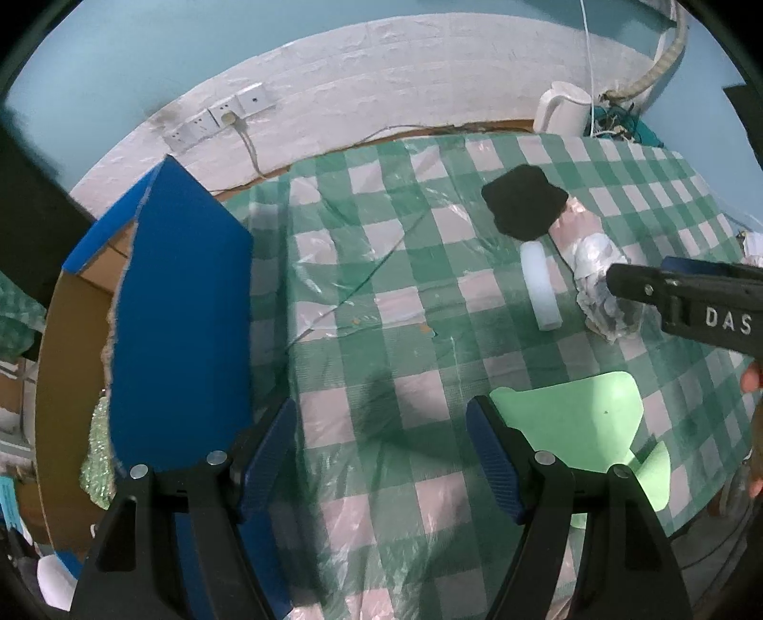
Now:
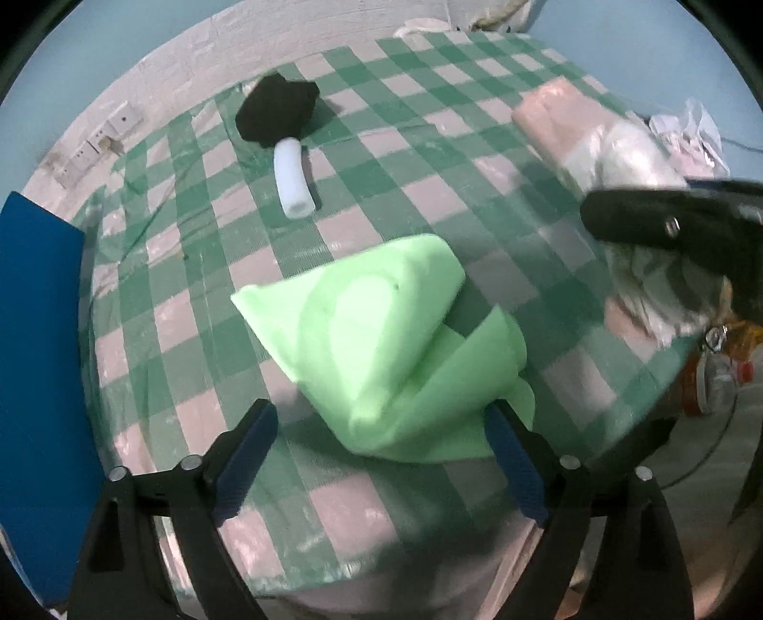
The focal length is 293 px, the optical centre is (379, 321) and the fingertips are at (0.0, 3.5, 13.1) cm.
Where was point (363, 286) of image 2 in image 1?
[586, 407]
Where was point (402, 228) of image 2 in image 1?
[611, 363]
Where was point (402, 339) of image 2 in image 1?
[607, 457]
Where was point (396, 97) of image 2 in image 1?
[602, 216]
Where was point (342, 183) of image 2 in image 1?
[574, 304]
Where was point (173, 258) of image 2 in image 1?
[416, 330]
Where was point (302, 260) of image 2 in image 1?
[546, 373]
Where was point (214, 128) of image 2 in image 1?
[439, 180]
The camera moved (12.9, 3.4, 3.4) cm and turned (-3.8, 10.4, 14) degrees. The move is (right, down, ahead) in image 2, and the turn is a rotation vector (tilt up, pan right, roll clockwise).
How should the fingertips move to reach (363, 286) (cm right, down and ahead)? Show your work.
Match in image 1: (586, 407)
Lens distortion: too large to triangulate
Estimated depth ≈ 15.1 cm
Right of the camera = (x − centre x) × depth / focal length = (363 − 379) × 15.1 / 293 = -0.8 cm
Down from the camera = (y − centre y) × depth / focal length = (286 − 321) × 15.1 / 293 = -1.8 cm
Offset = (right, down, depth) − fingertips = (-0.8, -1.8, 15.1) − (0.0, 3.5, 13.1) = (-0.8, -5.3, 2.0) cm
If I closed now, would that point be between the fingertips? no
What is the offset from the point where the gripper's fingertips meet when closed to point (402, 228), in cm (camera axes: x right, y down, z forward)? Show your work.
Match in image 1: (611, 363)
Lens distortion: too large to triangulate
Estimated depth ≈ 16.5 cm
Right of the camera ≈ 1.3 cm
Down from the camera ≈ -5.4 cm
Offset = (right, down, depth) − fingertips = (1.3, -5.4, 16.5) − (0.0, 3.5, 13.1) = (1.3, -8.9, 3.4) cm
If I closed now, would that point be between the fingertips? no
